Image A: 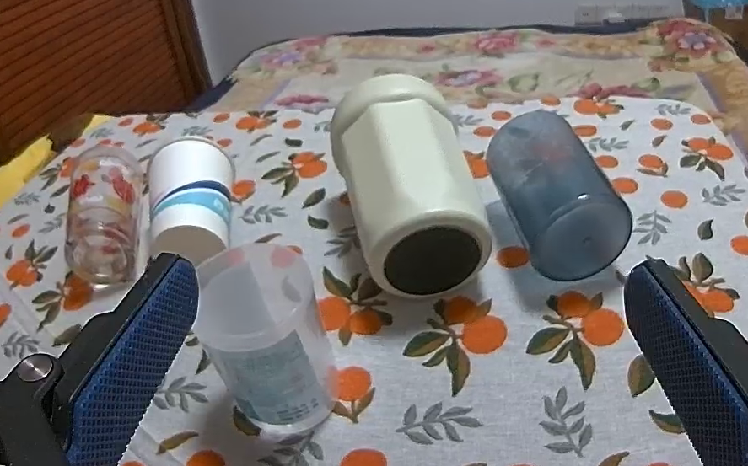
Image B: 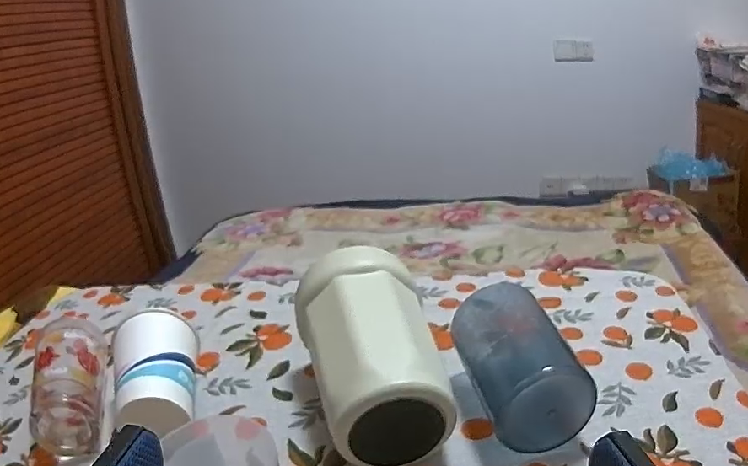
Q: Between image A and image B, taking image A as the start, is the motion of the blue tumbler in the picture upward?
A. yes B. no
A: B
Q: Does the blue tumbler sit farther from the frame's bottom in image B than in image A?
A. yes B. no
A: B
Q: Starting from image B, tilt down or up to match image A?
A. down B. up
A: A
